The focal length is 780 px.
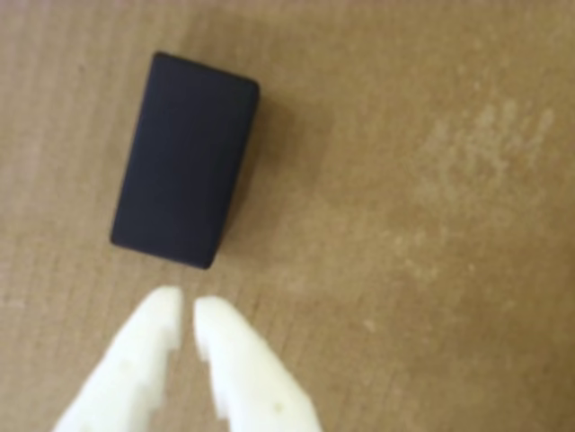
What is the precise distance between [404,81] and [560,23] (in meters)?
0.03

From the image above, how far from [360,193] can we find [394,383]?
4.0 centimetres

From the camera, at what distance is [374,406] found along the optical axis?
15.8cm

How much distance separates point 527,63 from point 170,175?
0.07 m

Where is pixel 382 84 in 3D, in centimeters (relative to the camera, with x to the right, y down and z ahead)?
(1.9, -2.4, 15.2)

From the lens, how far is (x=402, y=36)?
5.98 inches

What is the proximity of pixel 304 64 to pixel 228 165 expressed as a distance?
0.03 m

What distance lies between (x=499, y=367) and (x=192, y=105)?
8.1 centimetres

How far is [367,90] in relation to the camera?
15.2 centimetres

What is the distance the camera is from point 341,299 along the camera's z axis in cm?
15.5

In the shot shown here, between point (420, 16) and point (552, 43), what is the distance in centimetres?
2.6

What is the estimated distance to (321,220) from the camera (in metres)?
0.15

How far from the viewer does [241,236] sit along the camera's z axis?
154mm

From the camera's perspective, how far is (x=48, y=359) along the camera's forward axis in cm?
15.4

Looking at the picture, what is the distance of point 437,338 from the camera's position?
157mm

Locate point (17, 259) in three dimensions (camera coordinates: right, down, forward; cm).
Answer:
(-5.3, 1.1, 15.3)

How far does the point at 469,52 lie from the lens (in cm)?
15.2

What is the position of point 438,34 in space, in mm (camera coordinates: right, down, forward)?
(30, -34, 152)
